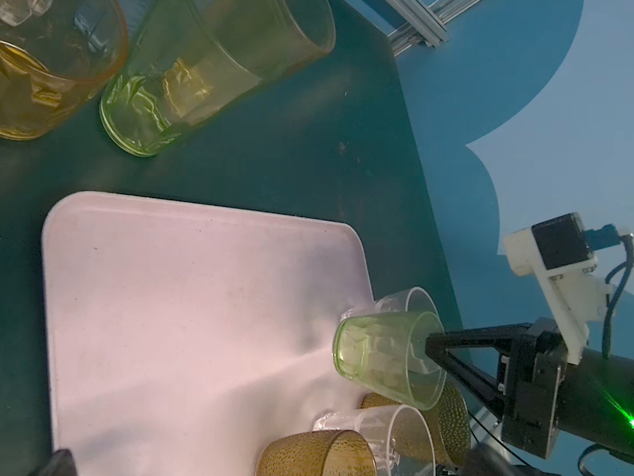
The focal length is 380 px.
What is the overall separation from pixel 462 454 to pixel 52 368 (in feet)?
1.28

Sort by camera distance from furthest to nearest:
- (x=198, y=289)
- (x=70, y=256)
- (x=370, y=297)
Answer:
(x=370, y=297)
(x=198, y=289)
(x=70, y=256)

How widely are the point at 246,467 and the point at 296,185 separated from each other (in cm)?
27.7

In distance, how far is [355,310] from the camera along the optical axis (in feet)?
1.56

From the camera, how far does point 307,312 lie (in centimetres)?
40.9

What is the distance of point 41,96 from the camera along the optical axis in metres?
0.18

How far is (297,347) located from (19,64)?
0.31m

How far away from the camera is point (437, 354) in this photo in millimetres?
337

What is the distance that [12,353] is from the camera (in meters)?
0.20

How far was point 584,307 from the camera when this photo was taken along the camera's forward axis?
0.28 metres

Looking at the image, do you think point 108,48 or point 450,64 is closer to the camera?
point 108,48

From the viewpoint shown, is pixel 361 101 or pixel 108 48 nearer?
pixel 108 48

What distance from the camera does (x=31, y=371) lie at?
0.672 ft

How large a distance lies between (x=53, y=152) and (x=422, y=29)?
0.74m

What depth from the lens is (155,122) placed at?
0.852ft

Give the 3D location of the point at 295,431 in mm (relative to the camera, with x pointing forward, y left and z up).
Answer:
(355, 22, -169)

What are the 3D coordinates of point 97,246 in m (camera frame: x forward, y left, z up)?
(0.249, 0.154, -0.006)

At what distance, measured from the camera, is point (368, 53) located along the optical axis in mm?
734

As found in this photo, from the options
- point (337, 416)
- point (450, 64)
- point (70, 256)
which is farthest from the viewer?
point (450, 64)

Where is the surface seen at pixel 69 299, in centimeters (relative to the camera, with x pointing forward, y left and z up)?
(22.7, 15.9, -3.7)

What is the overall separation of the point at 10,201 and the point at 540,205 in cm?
78.0

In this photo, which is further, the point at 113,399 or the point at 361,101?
the point at 361,101

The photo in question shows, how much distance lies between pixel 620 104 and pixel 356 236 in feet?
1.66
